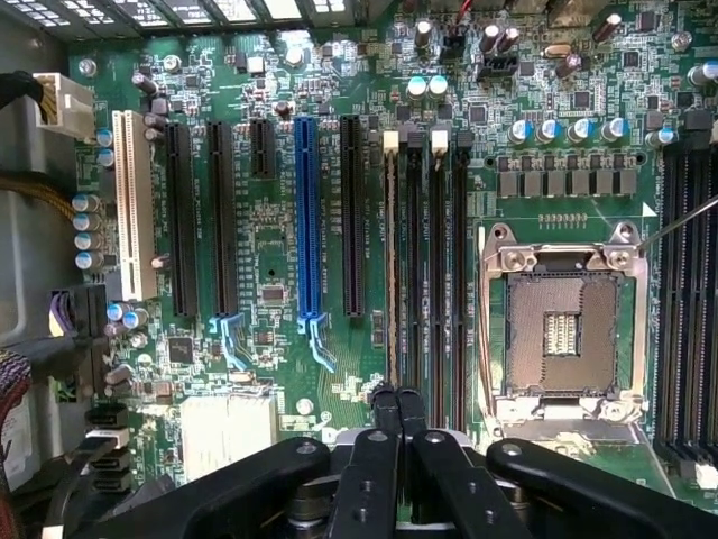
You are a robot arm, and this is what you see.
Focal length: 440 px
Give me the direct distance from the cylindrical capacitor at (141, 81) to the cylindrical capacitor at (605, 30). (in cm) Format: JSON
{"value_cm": 20.4}
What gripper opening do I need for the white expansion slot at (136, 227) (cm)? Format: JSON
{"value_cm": 1.4}
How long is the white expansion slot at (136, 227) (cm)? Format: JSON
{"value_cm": 8.4}
